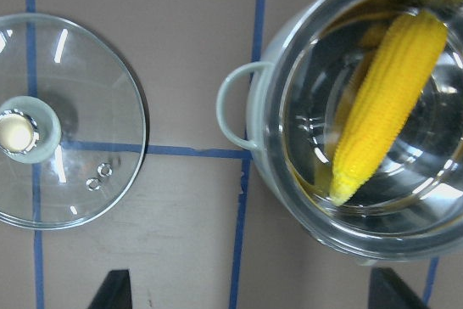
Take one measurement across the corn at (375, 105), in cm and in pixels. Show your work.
Actual span ≈ 4.8 cm
Edges: (357, 96), (405, 120)
Apparent span = √((405 − 357)² + (120 − 96)²) = 54 px
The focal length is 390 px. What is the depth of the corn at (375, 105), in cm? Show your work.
Depth = focal length × actual span / apparent span = 390 × 4.8 / 54 = 34.7 cm
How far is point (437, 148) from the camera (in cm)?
39.7
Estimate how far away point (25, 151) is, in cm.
37.4
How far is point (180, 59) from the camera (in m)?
0.429
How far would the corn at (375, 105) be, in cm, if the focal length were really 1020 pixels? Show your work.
Depth = focal length × actual span / apparent span = 1020 × 4.8 / 54 = 90.7 cm
